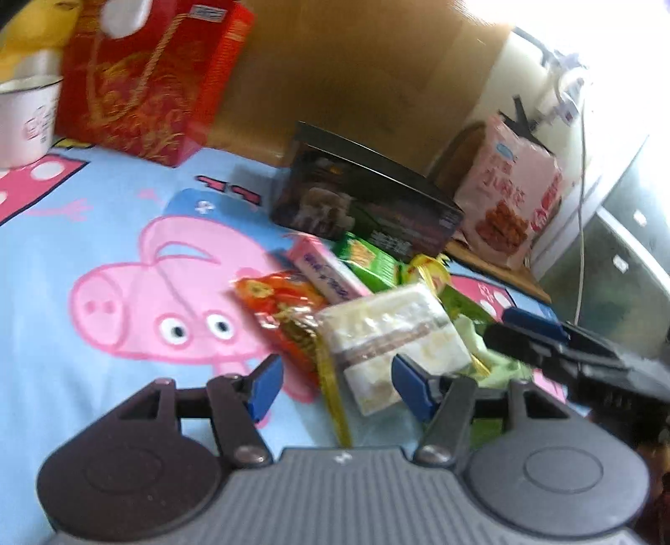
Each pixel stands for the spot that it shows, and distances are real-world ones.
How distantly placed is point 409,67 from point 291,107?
18.1 centimetres

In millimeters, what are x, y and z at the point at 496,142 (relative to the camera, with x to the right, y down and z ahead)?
(252, -238, 425)

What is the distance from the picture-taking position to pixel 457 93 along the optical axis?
38.7 cm

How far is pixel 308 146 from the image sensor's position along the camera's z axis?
250mm

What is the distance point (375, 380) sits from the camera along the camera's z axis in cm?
14.9

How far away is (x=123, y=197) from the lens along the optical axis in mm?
213

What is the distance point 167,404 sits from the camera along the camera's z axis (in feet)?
0.245

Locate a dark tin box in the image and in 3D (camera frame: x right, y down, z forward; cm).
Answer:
(369, 201), at (2.6, -8.3, 29.4)

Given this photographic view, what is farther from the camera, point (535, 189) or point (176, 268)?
point (535, 189)

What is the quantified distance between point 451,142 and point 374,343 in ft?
1.486

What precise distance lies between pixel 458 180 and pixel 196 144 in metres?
0.421

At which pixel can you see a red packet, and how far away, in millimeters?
(281, 306), 201 millimeters

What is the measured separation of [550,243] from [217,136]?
29.47 inches

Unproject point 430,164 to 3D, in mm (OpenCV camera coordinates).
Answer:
(153, -215, 499)

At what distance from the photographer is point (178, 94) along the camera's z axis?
0.239 meters

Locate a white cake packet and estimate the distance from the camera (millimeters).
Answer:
[394,336], 164 millimeters

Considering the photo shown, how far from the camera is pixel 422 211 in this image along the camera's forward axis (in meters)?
0.314

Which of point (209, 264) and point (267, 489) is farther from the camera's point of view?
point (209, 264)

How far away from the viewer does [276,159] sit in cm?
41.5

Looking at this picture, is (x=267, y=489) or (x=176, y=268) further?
(x=176, y=268)
